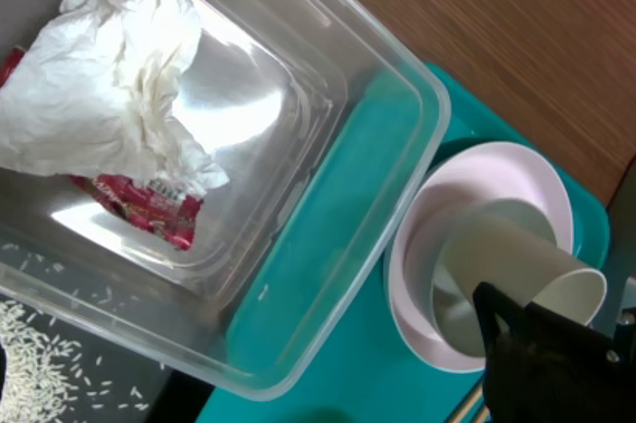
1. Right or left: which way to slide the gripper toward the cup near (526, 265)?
Right, as far as I can tell.
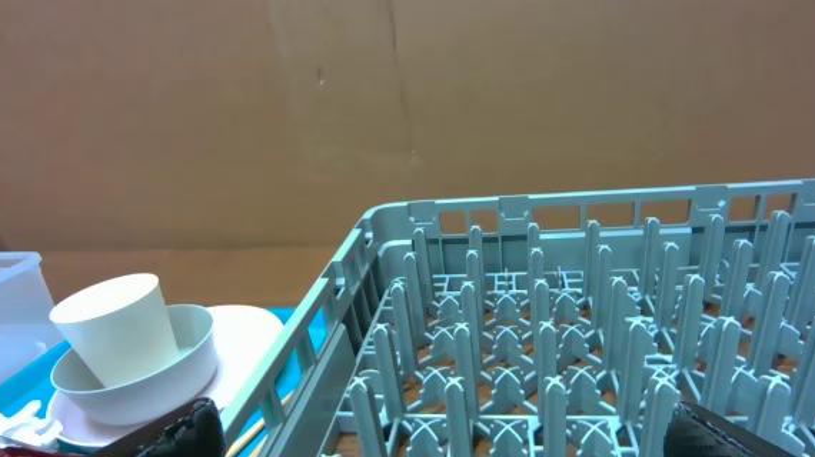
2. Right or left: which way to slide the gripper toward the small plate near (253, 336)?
Left, as far as I can tell.
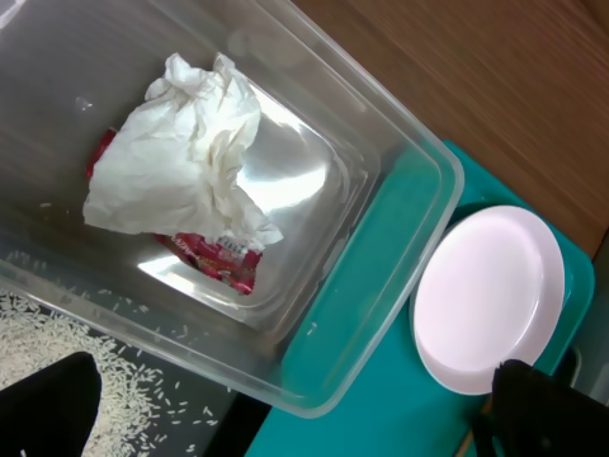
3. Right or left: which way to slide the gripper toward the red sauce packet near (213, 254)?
Left, as far as I can tell.
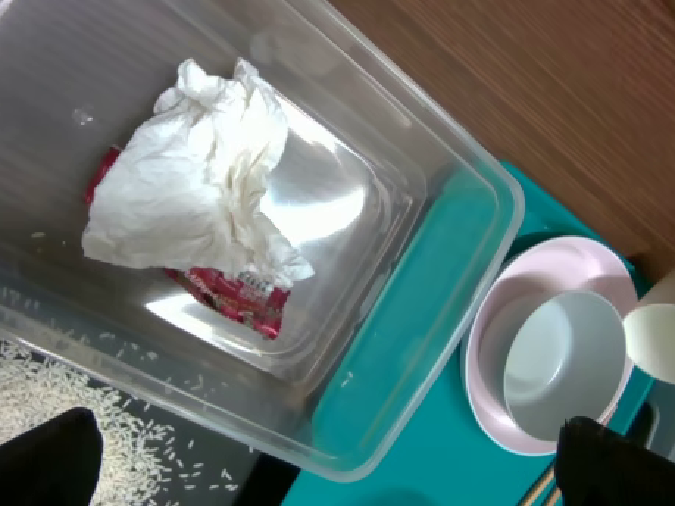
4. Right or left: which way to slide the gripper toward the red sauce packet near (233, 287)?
Left, as far as I can tell.
